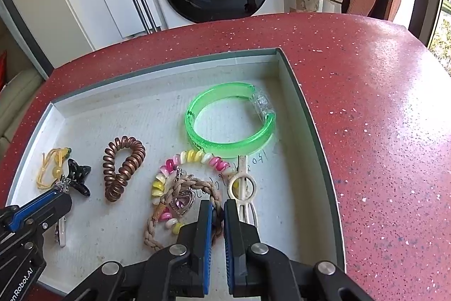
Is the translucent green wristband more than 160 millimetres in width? no
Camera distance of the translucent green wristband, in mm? ~155 millimetres
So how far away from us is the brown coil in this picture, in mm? ~148 millimetres
